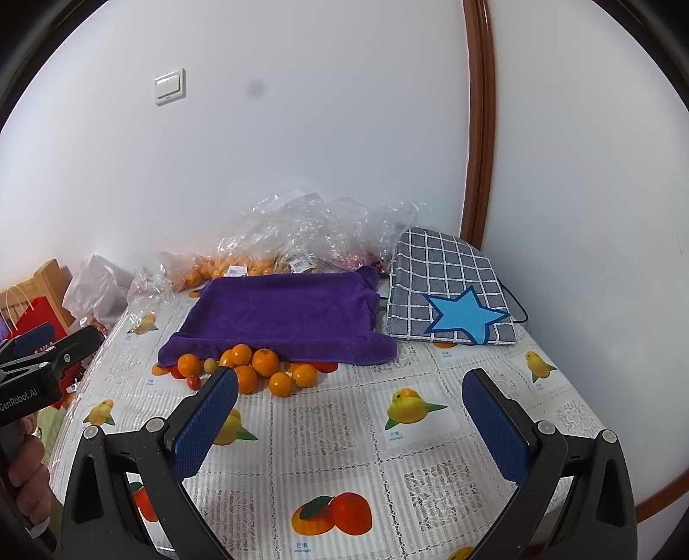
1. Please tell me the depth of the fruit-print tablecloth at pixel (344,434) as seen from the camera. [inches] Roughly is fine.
Approximately 11 inches.
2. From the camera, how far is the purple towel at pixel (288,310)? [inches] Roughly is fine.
Approximately 20 inches.
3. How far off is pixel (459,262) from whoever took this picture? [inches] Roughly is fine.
Approximately 22 inches.
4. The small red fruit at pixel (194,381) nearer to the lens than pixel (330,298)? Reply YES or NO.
YES.
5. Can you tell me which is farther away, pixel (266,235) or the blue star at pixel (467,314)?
Pixel (266,235).
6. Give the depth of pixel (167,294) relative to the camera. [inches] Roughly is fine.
Approximately 20 inches.
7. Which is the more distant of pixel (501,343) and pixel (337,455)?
Pixel (501,343).
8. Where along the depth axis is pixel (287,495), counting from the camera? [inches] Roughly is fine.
Approximately 9 inches.
